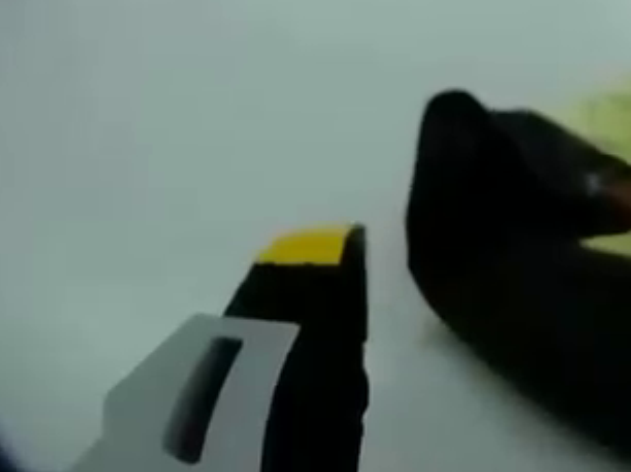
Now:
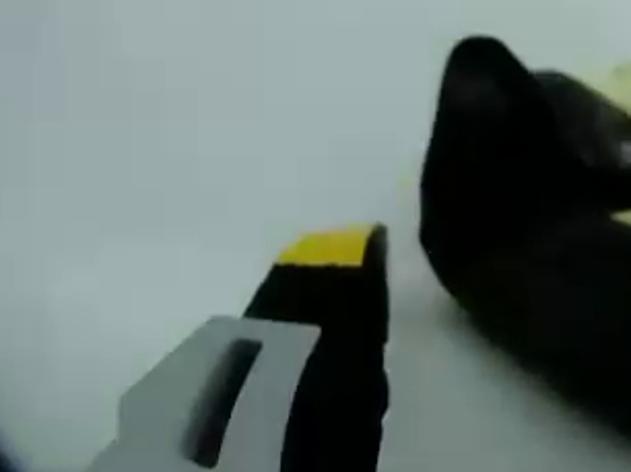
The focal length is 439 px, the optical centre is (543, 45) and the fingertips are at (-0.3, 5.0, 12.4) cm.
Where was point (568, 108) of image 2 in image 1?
[533, 144]
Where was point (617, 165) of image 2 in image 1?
[583, 195]
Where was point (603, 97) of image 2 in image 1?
[569, 131]
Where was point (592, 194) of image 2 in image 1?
[560, 224]
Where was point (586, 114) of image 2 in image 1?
[551, 149]
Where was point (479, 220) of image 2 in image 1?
[455, 251]
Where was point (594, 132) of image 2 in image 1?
[559, 166]
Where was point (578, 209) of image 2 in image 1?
[547, 238]
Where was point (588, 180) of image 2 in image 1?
[555, 211]
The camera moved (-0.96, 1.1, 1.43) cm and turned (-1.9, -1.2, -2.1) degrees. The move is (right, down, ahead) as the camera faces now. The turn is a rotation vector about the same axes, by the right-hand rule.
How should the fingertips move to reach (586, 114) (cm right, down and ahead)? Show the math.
In image 1: (551, 149)
Lens distortion: small
With the camera's turn undone = (551, 149) rotated by (1.9, 1.2, 2.1) degrees = (557, 134)
Parallax in x = 557 - 586 = -29 px
Pixels from centre = 557 - 543 = 14 px
Depth = (focal length * move right - pixels from centre * move ahead) / parallax = (439 * (-0.96) - 14 * 1.43) / (-29) = (-421.44 - 20.02) / (-29) = -441.46 / (-29) = 15.2 cm
Right of the camera = (x - centre x) * depth / focal length = (586 - 543) * 15.2 / 439 = 1.5 cm
Down from the camera = (y - centre y) * depth / focal length = (114 - 45) * 15.2 / 439 = 2.4 cm
Offset = (right, down, depth) - fingertips = (1.5, 2.4, 15.2) - (-0.3, 5.0, 12.4) = (1.8, -2.6, 2.8) cm
Would the fingertips close on that exact spot? no
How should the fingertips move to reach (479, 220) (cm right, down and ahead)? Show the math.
In image 1: (455, 251)
Lens distortion: too large to triangulate
Depth by eye: about 11.7 cm
Right of the camera: about -1.8 cm
Down from the camera: about 5.0 cm
Offset = (right, down, depth) - fingertips = (-1.8, 5.0, 11.7) - (-0.3, 5.0, 12.4) = (-1.5, 0.0, -0.7) cm
Would the fingertips close on that exact spot? yes
